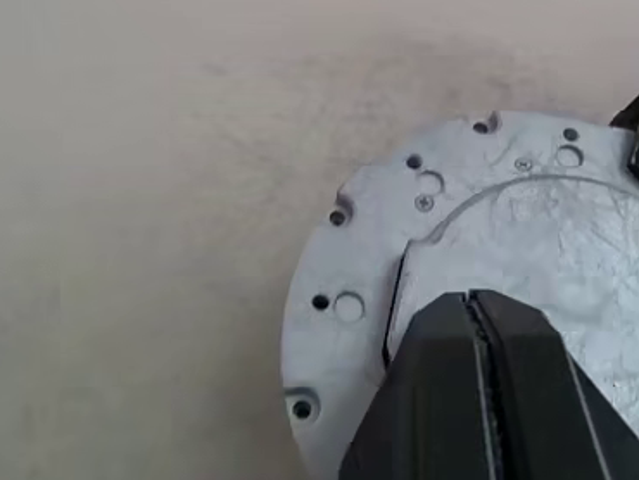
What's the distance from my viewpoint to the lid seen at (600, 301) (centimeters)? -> 11.3 cm.
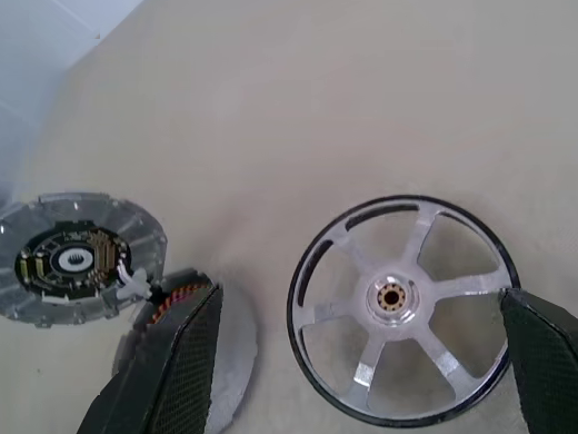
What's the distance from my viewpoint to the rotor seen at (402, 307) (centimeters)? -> 14.3 cm.
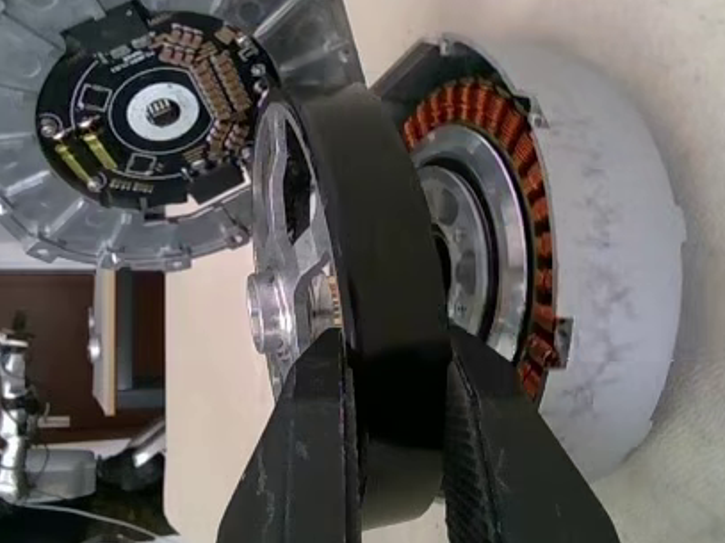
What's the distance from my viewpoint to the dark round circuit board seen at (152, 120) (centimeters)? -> 15.2 cm.
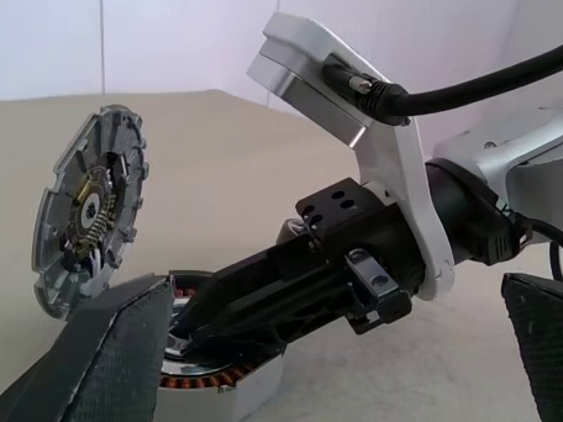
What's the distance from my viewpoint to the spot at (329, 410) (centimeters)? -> 22.1 cm.
